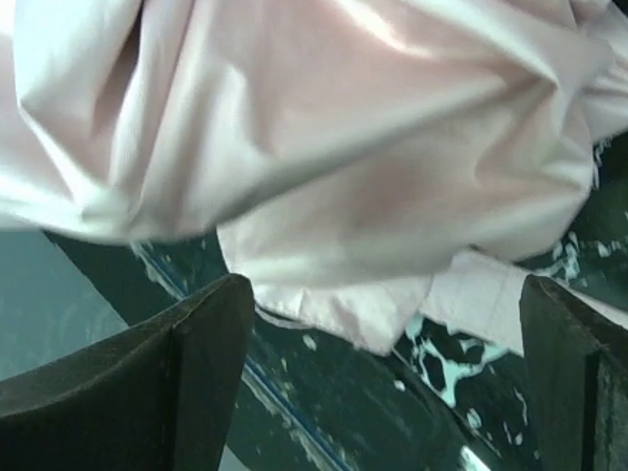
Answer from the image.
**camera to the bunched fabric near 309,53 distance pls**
about 5.3 inches

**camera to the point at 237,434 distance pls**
about 13.7 inches

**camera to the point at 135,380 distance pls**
about 3.7 inches

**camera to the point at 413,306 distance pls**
about 9.1 inches

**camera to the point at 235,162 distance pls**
about 4.9 inches

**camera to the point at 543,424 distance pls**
about 4.8 inches

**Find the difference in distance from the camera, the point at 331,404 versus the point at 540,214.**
about 5.8 inches

